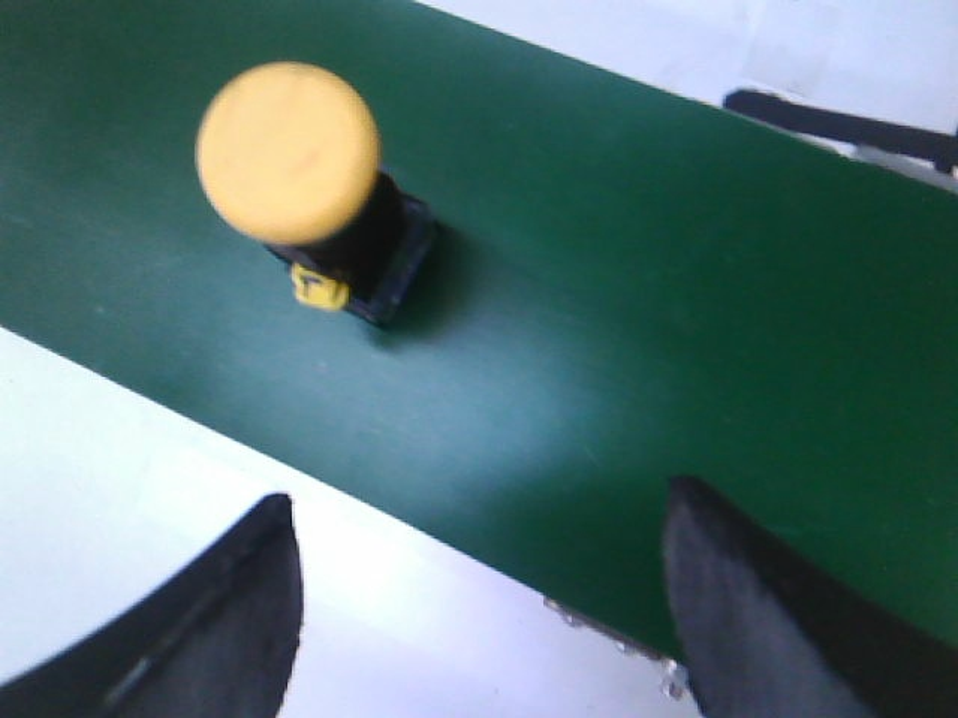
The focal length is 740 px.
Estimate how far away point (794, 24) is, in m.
0.301
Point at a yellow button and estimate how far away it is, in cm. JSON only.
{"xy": [288, 141], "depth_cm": 13.6}
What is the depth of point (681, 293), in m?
0.214
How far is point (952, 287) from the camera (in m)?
0.208
